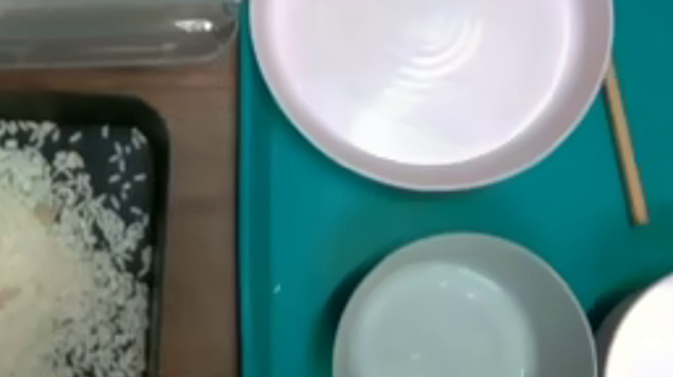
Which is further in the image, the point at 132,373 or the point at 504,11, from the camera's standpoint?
the point at 504,11

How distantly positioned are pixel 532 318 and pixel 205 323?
16.1 centimetres

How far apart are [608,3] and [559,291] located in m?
0.15

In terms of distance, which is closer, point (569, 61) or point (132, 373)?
point (132, 373)

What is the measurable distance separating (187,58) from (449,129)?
0.14m

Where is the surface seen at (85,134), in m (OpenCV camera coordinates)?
(-0.132, -0.028, 0.431)

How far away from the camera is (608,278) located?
46.5 cm

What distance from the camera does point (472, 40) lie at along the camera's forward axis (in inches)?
18.23

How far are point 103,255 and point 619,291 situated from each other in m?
0.27

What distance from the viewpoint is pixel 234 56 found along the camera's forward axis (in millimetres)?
452

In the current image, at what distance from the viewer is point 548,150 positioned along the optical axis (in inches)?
17.46

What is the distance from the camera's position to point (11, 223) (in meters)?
0.42

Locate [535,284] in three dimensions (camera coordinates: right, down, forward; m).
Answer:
(0.092, 0.045, 0.422)

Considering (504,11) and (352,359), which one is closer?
(352,359)

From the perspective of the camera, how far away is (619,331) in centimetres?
41.4

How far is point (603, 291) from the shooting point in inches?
18.26

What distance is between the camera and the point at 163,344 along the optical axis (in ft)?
1.41
